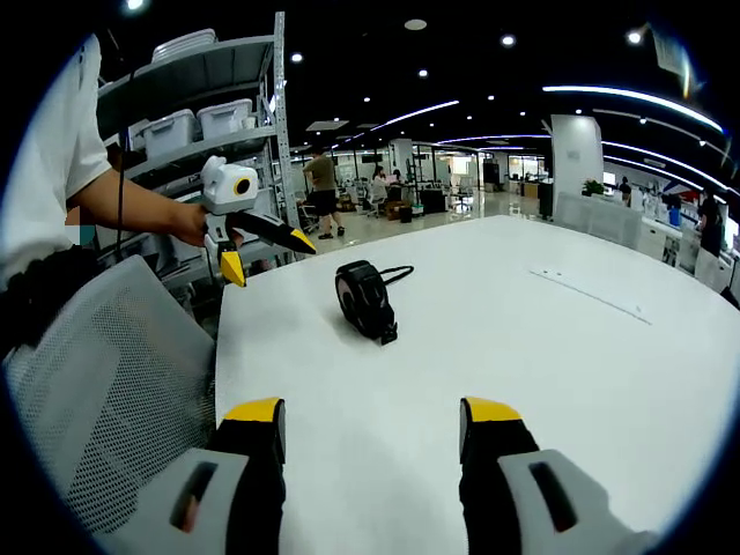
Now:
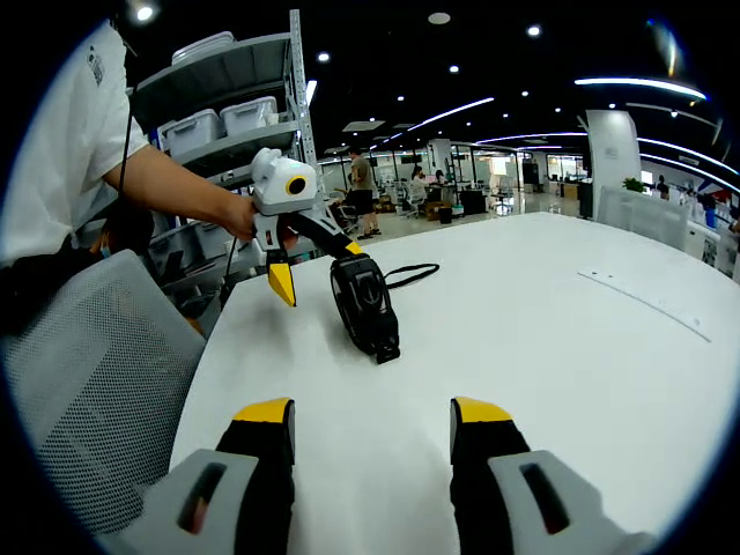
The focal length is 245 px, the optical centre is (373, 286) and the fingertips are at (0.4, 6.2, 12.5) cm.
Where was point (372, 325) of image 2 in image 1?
[375, 316]
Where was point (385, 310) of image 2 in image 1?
[383, 305]
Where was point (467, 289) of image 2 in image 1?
[440, 288]
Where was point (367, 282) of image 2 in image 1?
[372, 284]
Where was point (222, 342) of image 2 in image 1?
[231, 342]
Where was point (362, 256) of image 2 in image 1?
[364, 262]
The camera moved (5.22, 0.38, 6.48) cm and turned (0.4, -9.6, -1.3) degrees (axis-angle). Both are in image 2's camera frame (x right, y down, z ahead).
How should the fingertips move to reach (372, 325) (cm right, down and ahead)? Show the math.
In image 1: (375, 316)
Lens distortion: small
Corrected for the turn = (375, 316) rotated by (-0.4, 9.6, 1.3) degrees = (416, 319)
Parallax in x = 416 - 372 = 44 px
Pixels from centre = 416 - 373 = 43 px
Depth = (focal length * move right - pixels from centre * move ahead) / parallax = (245 * 5.22 - 43 * 6.48) / 44 = (1278.9 - 278.64) / 44 = 1000.26 / 44 = 22.7 cm
Right of the camera = (x - centre x) * depth / focal length = (372 - 373) * 22.7 / 245 = -0.1 cm
Down from the camera = (y - centre y) * depth / focal length = (325 - 286) * 22.7 / 245 = 3.6 cm
From the fingertips = (right, down, depth) - fingertips = (-0.1, 3.6, 22.7) - (0.4, 6.2, 12.5) = (-0.5, -2.6, 10.2) cm
Between the fingers? no
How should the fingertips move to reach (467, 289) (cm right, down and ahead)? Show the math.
In image 1: (440, 288)
Lens distortion: too large to triangulate
Estimated depth ~ 32.4 cm
Right of the camera ~ 13.1 cm
Down from the camera ~ 0.4 cm
From the fingertips = (right, down, depth) - fingertips = (13.1, 0.4, 32.4) - (0.4, 6.2, 12.5) = (12.7, -5.8, 19.9) cm
Between the fingers? no
